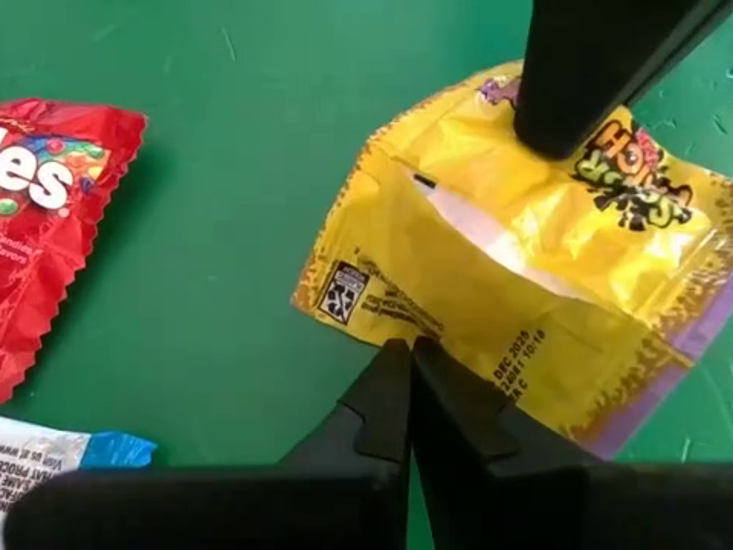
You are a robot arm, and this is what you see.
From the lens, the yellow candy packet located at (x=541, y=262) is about 8.2 centimeters away.
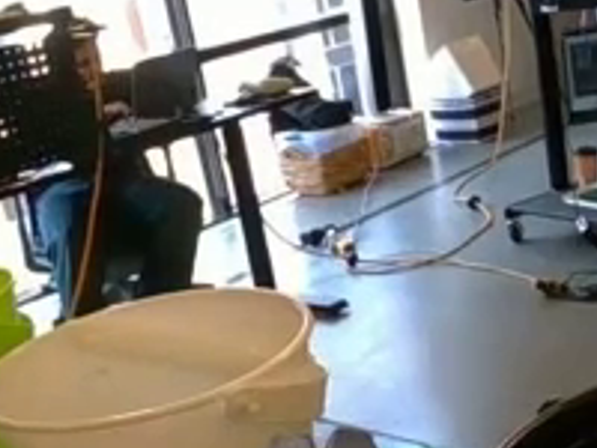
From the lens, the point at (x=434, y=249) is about 398.7 centimeters away.
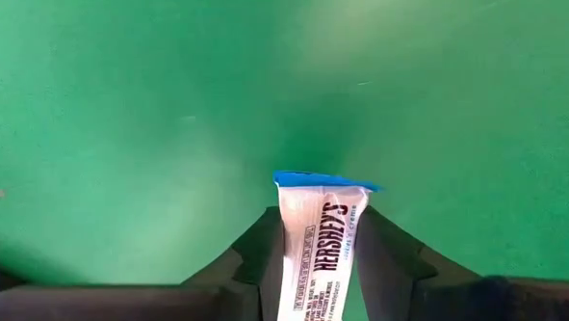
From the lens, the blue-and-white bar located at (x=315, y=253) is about 9.7 centimeters away.
